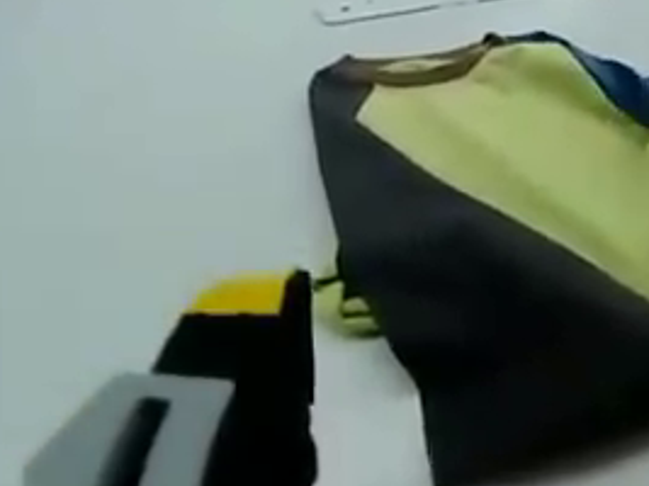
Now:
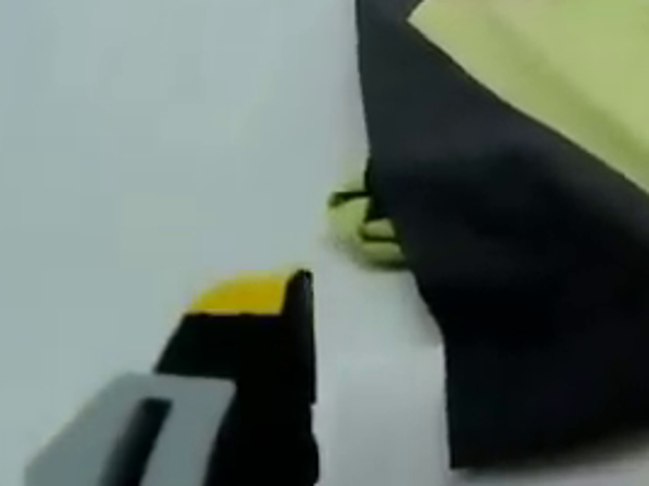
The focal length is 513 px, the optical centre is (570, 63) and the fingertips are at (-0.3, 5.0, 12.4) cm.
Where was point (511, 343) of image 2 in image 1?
[477, 385]
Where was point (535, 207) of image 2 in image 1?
[483, 274]
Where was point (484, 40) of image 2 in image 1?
[425, 130]
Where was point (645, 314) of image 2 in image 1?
[578, 353]
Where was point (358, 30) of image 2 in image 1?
[313, 129]
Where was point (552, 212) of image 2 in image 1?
[498, 277]
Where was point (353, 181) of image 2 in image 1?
[327, 267]
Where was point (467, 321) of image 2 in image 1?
[436, 373]
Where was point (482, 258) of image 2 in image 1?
[443, 320]
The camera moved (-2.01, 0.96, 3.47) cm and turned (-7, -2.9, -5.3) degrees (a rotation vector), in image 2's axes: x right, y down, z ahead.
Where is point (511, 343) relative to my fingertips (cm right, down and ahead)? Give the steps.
In image 1: (477, 385)
Lens distortion: too large to triangulate
Depth ≈ 14.1 cm
Right of the camera ≈ -1.8 cm
Down from the camera ≈ 8.7 cm
Offset = (right, down, depth) - fingertips = (-1.8, 8.7, 14.1) - (-0.3, 5.0, 12.4) = (-1.5, 3.7, 1.7) cm
Between the fingers? no
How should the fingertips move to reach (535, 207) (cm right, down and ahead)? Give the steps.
In image 1: (483, 274)
Lens distortion: too large to triangulate
Depth ≈ 16.9 cm
Right of the camera ≈ -1.2 cm
Down from the camera ≈ 4.9 cm
Offset = (right, down, depth) - fingertips = (-1.2, 4.9, 16.9) - (-0.3, 5.0, 12.4) = (-0.9, -0.1, 4.5) cm
Between the fingers? no
